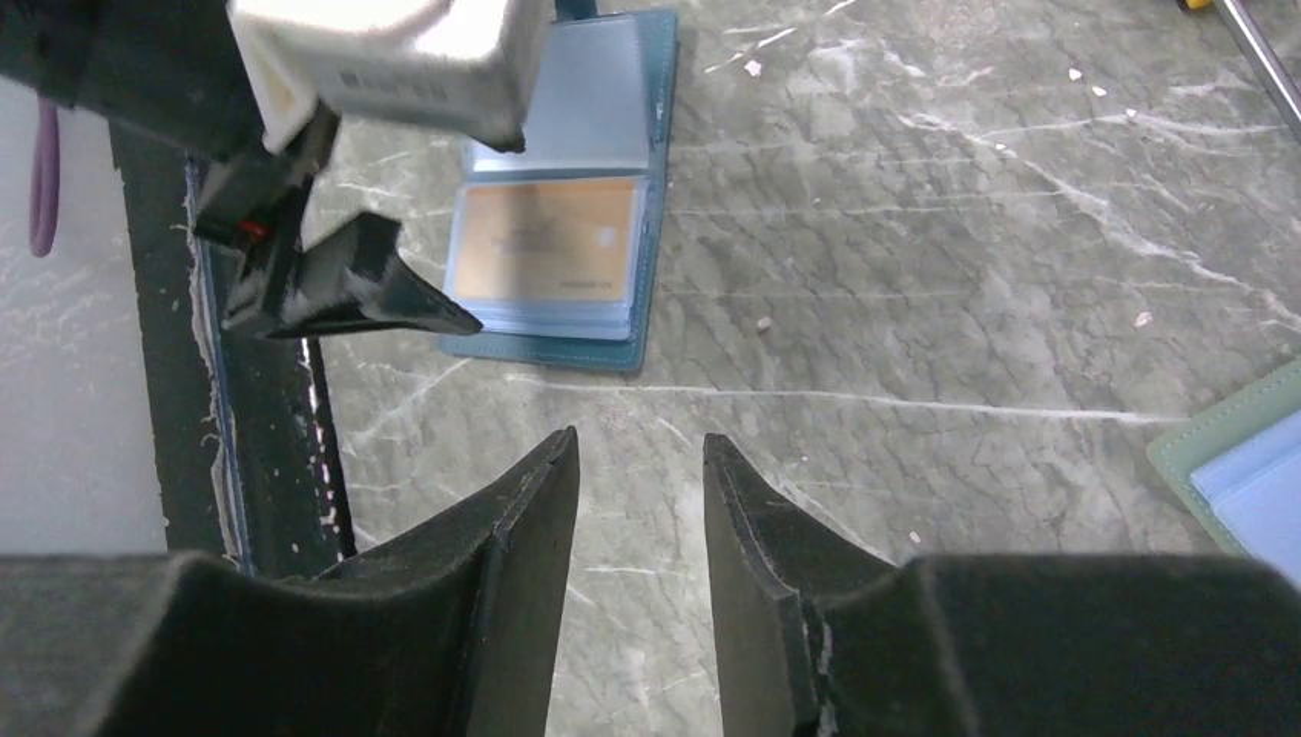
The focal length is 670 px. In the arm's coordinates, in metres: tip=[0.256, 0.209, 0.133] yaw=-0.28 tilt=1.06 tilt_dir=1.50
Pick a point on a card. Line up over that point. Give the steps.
Card: pixel (543, 244)
Going straight down, the gripper lands at: (754, 456)
Gap right in the picture ≈ -0.090 m
Gap up in the picture ≈ 0.092 m
Picture right, in the arm's axes = (cos(yaw), sin(yaw)) = (cos(-0.28), sin(-0.28)) = (0.961, -0.276)
Picture up, in the arm's axes = (-sin(yaw), cos(yaw)) = (0.276, 0.961)
Move = gap right × picture right + gap up × picture up = -0.090 × (0.961, -0.276) + 0.092 × (0.276, 0.961) = (-0.061, 0.113) m
New position = tip + move = (0.256, 0.209) + (-0.061, 0.113) = (0.195, 0.322) m
Distance to move = √((-0.061)² + 0.113²) = 0.128 m
Lined up before moving (within 0.02 m)? 0.128 ≥ 0.02, so no
